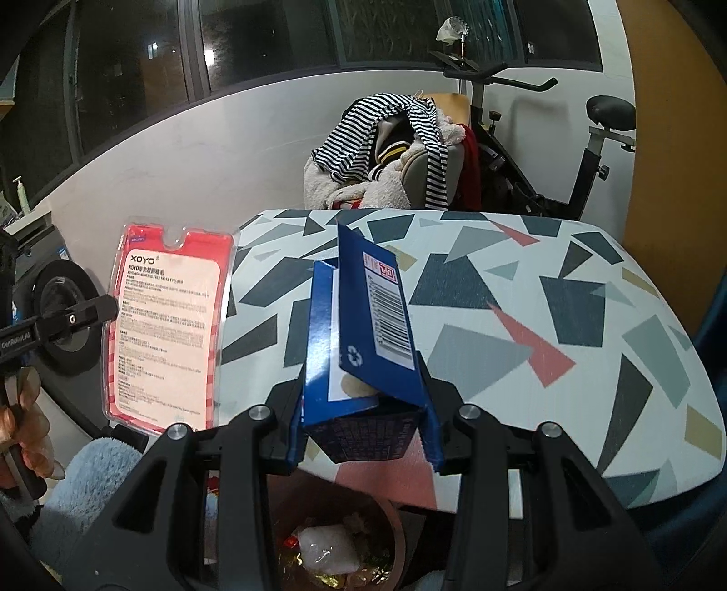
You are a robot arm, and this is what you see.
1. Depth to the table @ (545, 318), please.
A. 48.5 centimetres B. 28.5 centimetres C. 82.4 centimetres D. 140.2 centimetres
B. 28.5 centimetres
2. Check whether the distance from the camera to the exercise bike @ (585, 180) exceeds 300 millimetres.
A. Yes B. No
A. Yes
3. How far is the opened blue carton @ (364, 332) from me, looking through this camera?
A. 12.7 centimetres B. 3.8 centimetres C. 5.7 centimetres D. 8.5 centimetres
D. 8.5 centimetres
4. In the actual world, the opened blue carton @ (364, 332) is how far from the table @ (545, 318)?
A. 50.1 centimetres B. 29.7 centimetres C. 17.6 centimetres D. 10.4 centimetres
B. 29.7 centimetres
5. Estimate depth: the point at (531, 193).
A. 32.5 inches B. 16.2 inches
A. 32.5 inches
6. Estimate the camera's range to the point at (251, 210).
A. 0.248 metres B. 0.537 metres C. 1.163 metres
C. 1.163 metres
